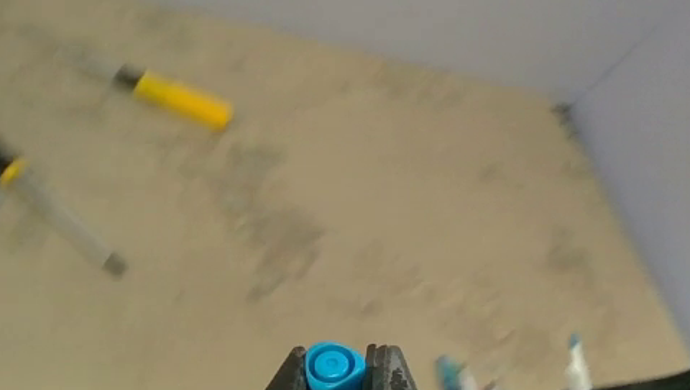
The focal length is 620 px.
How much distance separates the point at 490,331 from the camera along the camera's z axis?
0.593 meters

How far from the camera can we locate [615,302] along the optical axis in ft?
2.381

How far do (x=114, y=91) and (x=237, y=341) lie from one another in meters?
0.246

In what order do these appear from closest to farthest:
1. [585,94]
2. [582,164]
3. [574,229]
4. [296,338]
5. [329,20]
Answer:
[296,338]
[329,20]
[574,229]
[582,164]
[585,94]

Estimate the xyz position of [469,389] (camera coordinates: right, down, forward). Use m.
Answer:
(0.111, 0.172, 0.529)

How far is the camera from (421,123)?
0.750m

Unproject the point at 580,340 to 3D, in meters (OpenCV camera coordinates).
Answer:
(0.259, 0.159, 0.651)

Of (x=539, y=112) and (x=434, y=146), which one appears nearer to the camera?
(x=434, y=146)

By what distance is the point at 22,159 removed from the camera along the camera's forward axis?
0.469 m

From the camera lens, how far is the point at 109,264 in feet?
1.476

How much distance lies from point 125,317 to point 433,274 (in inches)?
11.58

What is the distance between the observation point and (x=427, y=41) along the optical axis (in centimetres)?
80.1

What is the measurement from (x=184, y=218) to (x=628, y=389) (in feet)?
1.148

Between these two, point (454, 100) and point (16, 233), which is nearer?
point (16, 233)

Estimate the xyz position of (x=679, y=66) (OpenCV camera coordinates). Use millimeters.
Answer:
(470, -180, 854)

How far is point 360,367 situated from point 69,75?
1.620ft

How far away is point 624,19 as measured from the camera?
86.3 centimetres

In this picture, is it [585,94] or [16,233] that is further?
[585,94]

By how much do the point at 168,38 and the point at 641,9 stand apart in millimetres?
638

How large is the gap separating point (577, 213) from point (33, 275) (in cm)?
64.4

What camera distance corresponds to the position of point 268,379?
452 millimetres

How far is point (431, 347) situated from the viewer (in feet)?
1.785

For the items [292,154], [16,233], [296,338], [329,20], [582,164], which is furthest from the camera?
[582,164]
